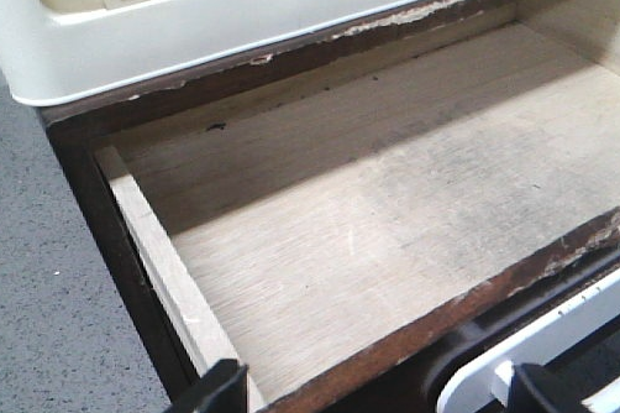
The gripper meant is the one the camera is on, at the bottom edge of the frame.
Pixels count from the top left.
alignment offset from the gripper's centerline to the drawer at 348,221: 1.2 cm left; 3.1 cm down.
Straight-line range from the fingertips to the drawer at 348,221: 19.5 cm.
